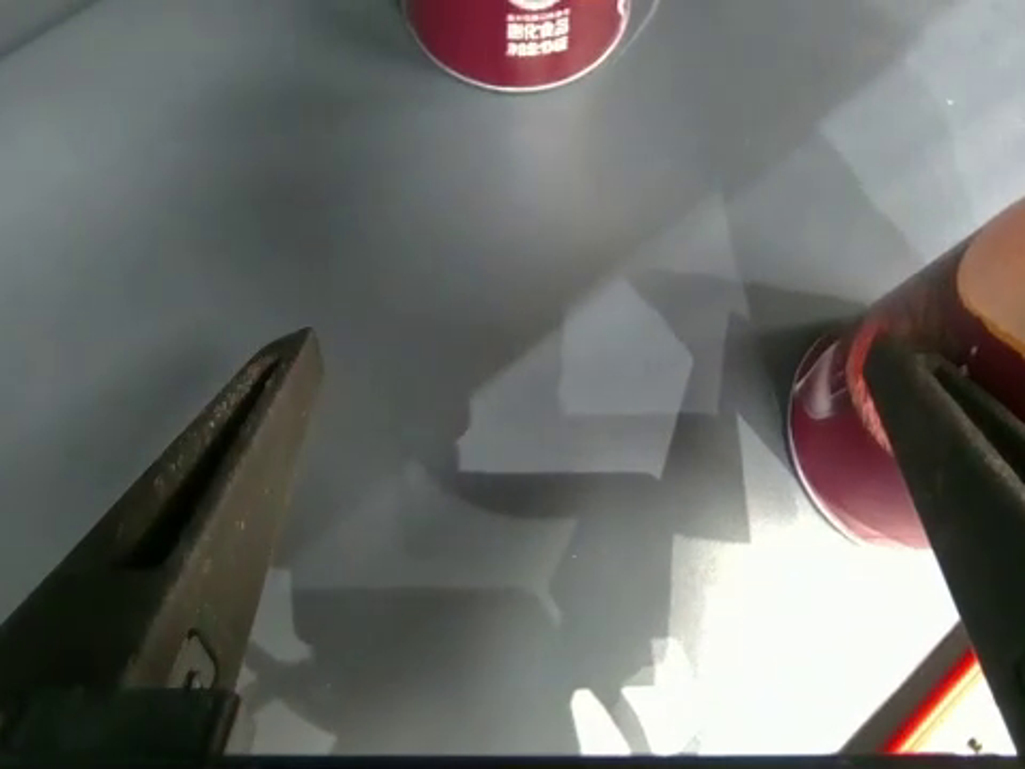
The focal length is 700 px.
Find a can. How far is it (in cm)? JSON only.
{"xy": [517, 45], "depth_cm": 20.6}
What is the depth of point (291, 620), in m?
0.188
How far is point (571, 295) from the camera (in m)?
0.216
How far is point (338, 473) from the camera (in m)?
0.198
